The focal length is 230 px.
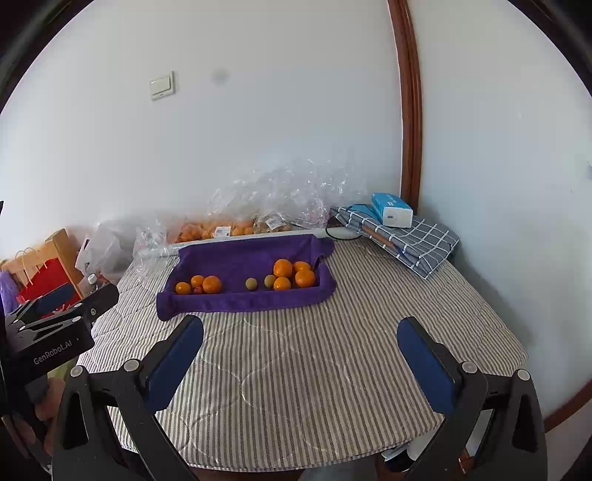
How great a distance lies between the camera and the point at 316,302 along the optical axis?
41.4 cm

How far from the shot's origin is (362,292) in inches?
17.24

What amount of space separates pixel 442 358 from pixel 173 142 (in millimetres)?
784

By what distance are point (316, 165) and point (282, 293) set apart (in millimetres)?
453

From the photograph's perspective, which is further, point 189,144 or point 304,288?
point 189,144

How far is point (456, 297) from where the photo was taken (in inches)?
15.33

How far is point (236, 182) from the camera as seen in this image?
67.0 centimetres

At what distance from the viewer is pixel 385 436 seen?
20.1 centimetres

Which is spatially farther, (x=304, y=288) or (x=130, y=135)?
(x=130, y=135)

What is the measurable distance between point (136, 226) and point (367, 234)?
79.1 centimetres

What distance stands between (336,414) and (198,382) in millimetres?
207

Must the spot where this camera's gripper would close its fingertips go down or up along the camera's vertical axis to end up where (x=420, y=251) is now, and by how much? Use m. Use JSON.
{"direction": "up", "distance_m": 0.037}

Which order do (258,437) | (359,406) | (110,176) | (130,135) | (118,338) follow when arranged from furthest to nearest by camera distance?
(110,176) → (130,135) → (118,338) → (359,406) → (258,437)

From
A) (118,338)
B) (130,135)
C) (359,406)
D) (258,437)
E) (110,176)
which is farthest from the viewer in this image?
(110,176)

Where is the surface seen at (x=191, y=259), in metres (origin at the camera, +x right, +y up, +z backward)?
(-0.274, -0.022, -0.533)

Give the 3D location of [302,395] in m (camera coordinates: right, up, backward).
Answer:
(0.004, -0.198, -0.268)

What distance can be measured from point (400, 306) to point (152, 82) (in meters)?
0.918

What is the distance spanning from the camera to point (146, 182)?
623mm

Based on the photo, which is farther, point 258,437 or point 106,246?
point 106,246

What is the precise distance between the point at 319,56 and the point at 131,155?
2.265 feet

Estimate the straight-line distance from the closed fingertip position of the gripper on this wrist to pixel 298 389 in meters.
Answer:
0.215

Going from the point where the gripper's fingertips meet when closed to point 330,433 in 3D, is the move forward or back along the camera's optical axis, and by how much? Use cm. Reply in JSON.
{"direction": "forward", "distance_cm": 8.8}

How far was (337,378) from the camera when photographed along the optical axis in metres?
0.288

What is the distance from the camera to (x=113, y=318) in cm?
38.4

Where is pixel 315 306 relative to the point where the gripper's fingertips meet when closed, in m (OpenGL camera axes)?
(0.028, -0.066, -0.288)

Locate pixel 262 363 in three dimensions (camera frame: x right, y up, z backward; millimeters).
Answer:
(-58, -171, -316)

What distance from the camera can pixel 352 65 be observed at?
53.2 centimetres
